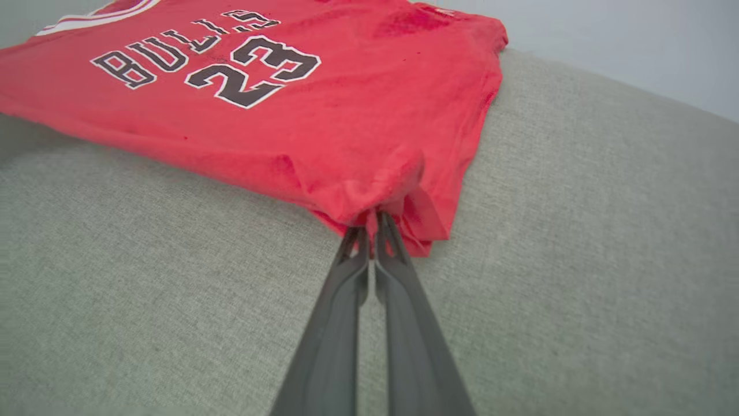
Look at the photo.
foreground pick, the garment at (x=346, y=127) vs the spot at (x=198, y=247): The spot at (x=198, y=247).
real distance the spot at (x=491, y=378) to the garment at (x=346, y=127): 16.8 centimetres.
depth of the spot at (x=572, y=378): 13.5 centimetres.
